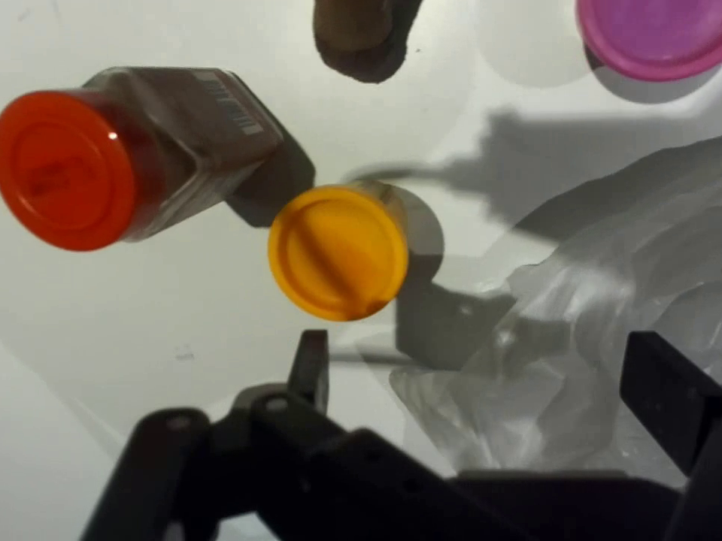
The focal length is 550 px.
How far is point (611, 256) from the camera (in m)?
0.194
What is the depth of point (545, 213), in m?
0.232
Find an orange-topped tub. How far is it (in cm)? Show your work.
Location: (339, 252)
Endpoints: (268, 254), (407, 249)
Size in the image = sqrt((407 - 268)^2 + (254 - 249)^2) = 139 px
True size ≈ 5.1 cm
Distance = focal length * true size / size in the image = 550 * 5.1 / 139 = 20.2 cm
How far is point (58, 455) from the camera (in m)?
0.338
